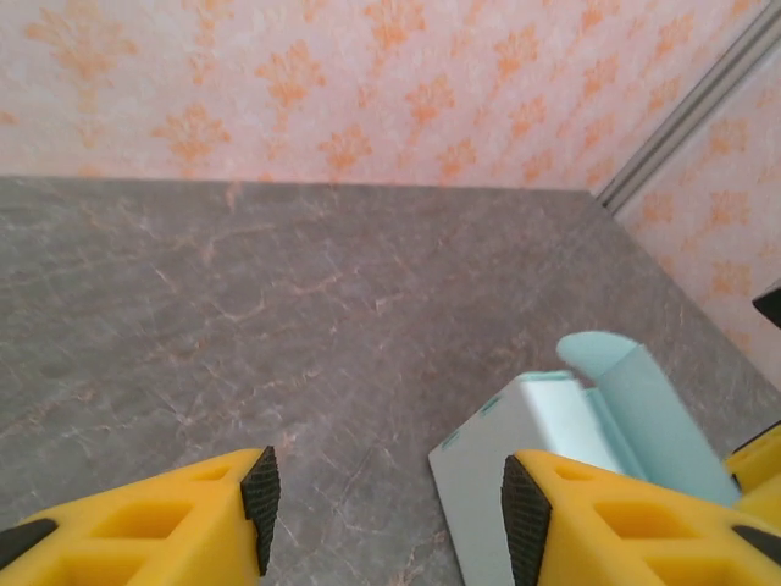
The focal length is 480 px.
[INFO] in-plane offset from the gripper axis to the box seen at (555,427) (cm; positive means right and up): (+8.0, -8.8)
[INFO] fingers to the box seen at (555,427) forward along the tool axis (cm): 11.3
